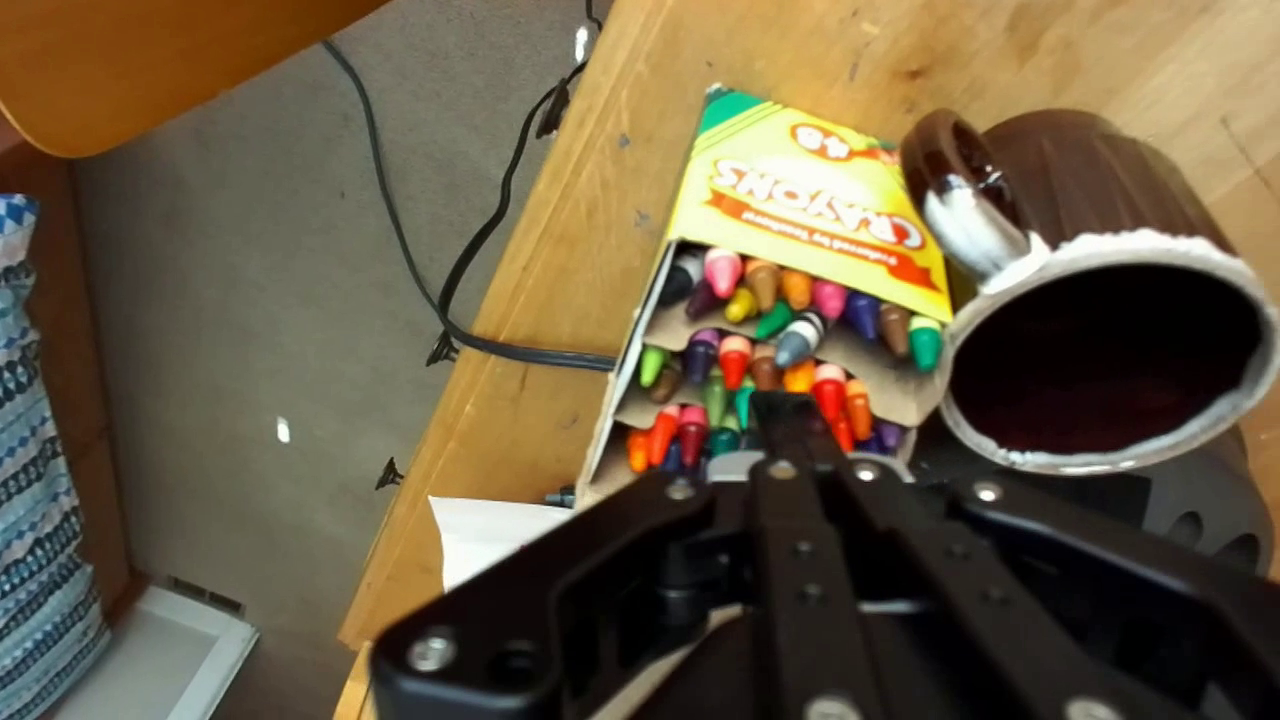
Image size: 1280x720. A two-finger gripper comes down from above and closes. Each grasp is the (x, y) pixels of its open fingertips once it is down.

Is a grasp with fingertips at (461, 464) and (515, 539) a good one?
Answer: No

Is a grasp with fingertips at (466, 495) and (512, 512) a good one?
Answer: No

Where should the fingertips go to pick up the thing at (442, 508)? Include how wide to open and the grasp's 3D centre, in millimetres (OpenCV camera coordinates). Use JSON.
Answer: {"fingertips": [[430, 483], [548, 523]], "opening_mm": 71, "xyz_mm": [-89, 81, 420]}

